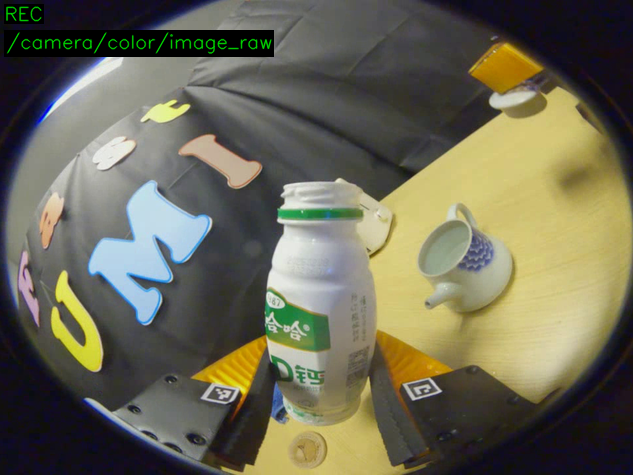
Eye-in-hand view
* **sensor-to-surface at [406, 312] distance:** 25.1 cm
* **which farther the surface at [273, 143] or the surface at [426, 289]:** The surface at [273, 143]
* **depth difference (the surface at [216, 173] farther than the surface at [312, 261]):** 48.3 cm
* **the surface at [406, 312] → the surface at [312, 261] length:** 23.4 cm
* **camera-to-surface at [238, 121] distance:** 67.5 cm
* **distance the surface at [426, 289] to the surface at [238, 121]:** 86.3 cm
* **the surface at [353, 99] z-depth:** 53.7 cm
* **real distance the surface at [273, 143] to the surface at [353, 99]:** 33.0 cm
